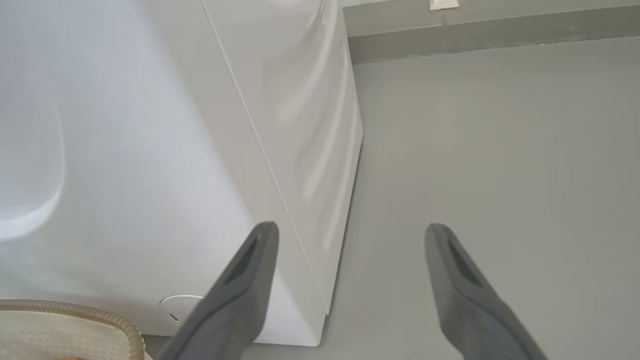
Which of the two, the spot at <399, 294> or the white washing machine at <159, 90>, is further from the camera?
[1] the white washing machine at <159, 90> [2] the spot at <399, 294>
2
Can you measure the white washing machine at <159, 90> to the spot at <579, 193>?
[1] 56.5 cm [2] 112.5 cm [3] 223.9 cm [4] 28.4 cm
1
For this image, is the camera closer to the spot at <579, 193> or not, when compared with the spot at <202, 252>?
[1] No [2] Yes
1
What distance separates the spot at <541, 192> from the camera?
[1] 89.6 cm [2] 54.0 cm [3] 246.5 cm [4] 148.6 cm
2
